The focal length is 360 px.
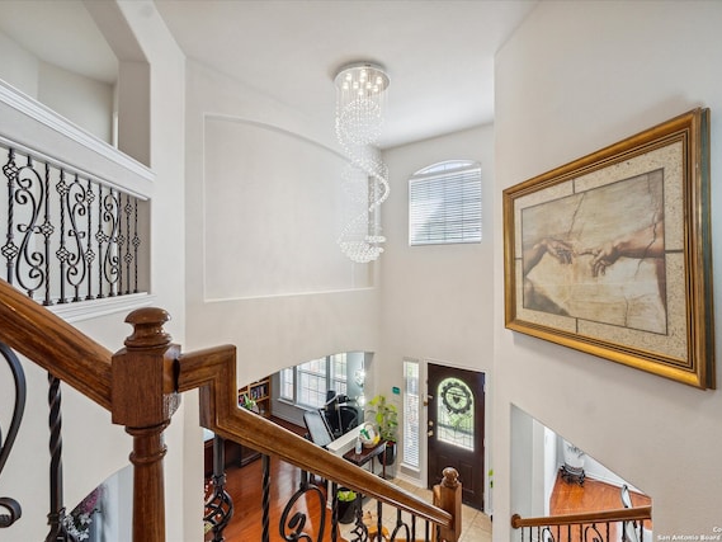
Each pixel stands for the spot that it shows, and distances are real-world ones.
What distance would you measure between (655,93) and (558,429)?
1.93m

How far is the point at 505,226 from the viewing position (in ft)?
9.47

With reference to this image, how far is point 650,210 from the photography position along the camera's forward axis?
1657 mm

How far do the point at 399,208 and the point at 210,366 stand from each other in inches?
211

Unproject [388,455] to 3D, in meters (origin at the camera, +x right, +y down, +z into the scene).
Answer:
(0.44, 2.89, 5.60)

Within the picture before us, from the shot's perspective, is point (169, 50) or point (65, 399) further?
point (169, 50)

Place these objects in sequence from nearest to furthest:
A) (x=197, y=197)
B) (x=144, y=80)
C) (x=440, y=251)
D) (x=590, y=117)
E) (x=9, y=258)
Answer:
(x=9, y=258), (x=590, y=117), (x=144, y=80), (x=197, y=197), (x=440, y=251)

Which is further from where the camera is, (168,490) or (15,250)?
(168,490)

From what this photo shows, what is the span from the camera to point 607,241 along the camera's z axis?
1.91 m

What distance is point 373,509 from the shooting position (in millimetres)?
5172

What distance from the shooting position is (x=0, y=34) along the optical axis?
2.65 meters

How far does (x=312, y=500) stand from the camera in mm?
5151

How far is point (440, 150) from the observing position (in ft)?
17.4

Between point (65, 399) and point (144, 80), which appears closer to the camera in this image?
point (65, 399)

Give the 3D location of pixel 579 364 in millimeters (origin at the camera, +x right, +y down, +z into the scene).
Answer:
(1285, 553, 2102)

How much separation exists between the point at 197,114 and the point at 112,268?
188 cm

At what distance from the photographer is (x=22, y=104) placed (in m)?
1.42

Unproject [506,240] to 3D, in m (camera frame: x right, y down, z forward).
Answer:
(1.17, -0.24, 2.87)

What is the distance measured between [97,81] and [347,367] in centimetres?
575

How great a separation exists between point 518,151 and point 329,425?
4.81 m

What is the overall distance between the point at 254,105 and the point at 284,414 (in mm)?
6675

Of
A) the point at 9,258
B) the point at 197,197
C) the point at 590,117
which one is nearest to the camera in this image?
the point at 9,258

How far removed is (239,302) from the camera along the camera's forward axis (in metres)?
3.63
